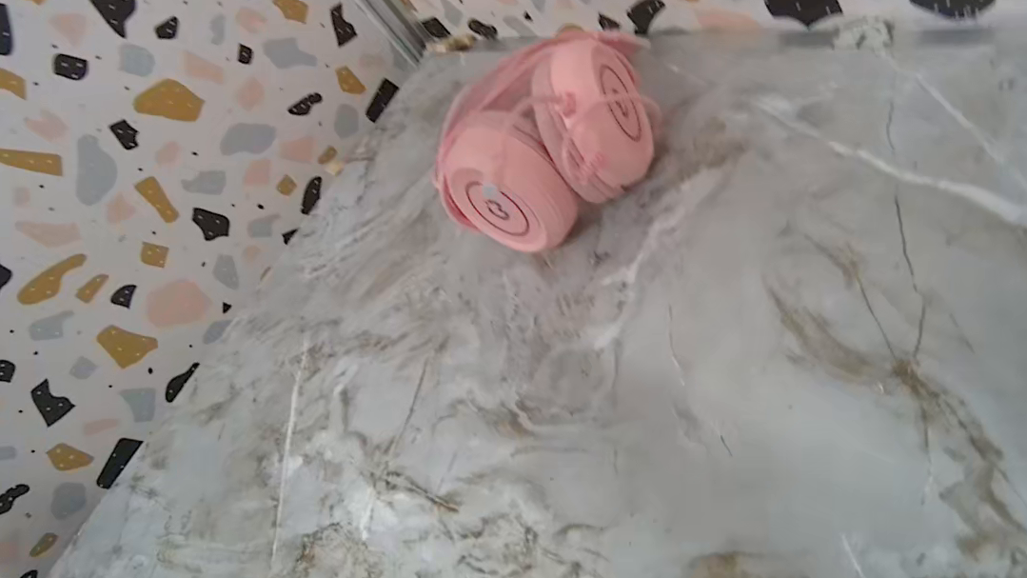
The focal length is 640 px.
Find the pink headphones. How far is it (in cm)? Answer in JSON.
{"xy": [546, 129], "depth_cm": 41.3}
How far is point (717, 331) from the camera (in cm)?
36.8
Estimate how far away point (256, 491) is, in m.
0.52
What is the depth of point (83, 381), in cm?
68.3
